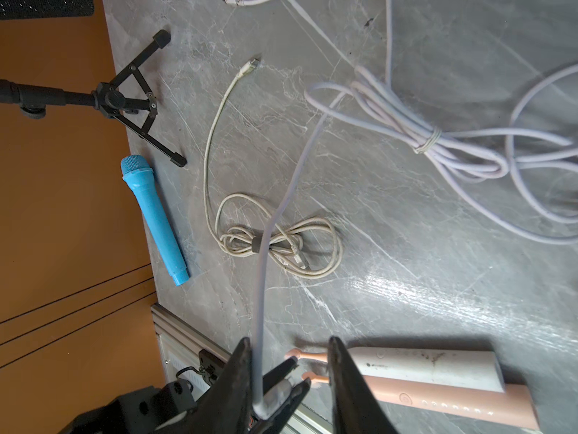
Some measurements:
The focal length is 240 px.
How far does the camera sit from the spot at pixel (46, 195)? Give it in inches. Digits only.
18
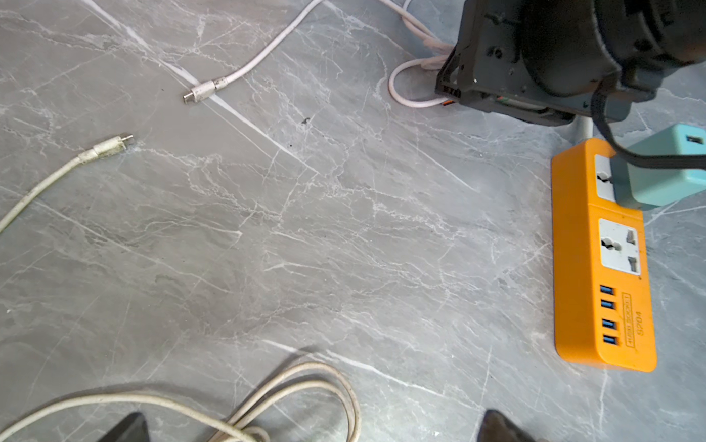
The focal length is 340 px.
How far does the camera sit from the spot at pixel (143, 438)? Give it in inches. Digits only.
3
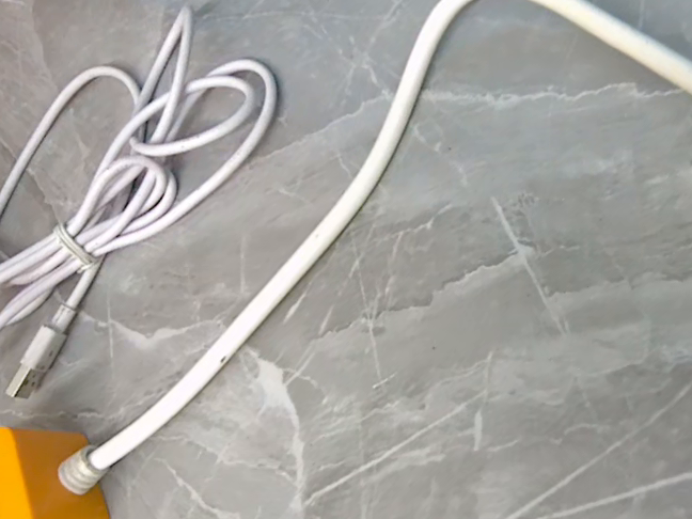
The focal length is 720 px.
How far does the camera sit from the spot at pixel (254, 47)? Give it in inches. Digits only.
13
